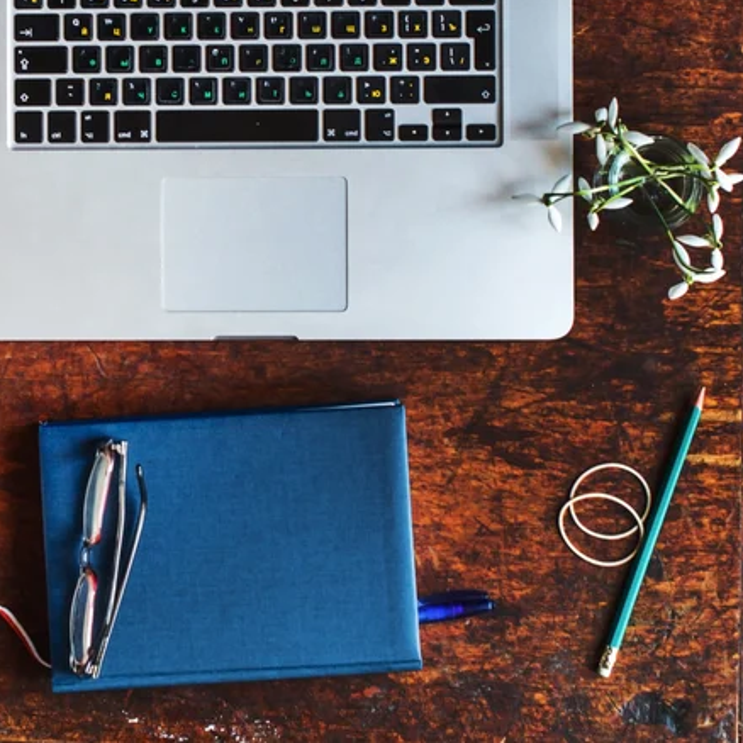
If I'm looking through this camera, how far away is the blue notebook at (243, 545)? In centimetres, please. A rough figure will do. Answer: 82 cm.
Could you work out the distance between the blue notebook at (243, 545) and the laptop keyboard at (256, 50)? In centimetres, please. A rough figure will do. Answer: About 28 cm apart.
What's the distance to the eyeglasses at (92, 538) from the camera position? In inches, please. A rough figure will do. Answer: Roughly 32 in.
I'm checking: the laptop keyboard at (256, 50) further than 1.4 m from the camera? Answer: no
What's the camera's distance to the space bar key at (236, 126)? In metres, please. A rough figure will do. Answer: It's 0.79 m away.
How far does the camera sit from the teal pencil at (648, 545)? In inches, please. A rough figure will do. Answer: 32 in, roughly.
